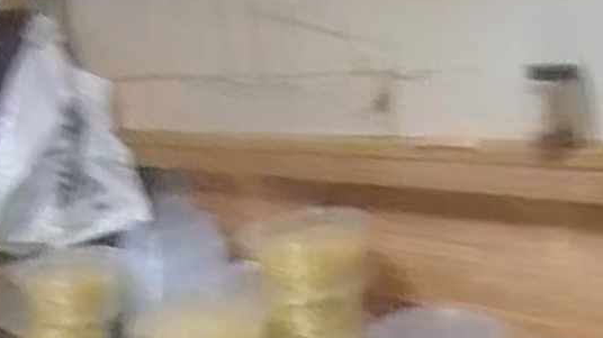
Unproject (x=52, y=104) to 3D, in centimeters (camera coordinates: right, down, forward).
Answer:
(-45.0, -11.6, 159.3)

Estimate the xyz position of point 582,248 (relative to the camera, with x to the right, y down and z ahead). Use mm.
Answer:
(337, 96, 1071)

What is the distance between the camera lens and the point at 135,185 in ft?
5.256

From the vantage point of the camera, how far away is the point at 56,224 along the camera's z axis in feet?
5.062

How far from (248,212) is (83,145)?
14.11 inches

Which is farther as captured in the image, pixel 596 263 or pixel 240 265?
pixel 240 265

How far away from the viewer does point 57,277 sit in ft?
4.737

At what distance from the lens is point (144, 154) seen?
158.8 centimetres

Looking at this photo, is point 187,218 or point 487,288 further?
point 187,218

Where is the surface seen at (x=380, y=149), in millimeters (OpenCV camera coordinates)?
(103, -25, 1156)

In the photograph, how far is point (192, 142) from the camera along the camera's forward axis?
1.526 meters

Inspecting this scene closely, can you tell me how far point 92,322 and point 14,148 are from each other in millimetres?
380

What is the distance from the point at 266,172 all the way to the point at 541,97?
524mm

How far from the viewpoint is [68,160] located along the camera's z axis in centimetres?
158.8

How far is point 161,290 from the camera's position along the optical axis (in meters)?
1.327

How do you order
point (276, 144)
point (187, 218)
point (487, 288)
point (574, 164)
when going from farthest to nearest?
point (187, 218), point (276, 144), point (487, 288), point (574, 164)

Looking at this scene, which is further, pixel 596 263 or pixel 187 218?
pixel 187 218

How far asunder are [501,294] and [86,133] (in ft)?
2.621

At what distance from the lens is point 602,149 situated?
961 mm

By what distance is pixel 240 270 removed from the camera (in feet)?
4.629

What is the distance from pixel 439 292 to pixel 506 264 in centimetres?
13.3

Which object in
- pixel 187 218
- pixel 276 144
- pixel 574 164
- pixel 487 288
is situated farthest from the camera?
pixel 187 218

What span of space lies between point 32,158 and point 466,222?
81.3 cm
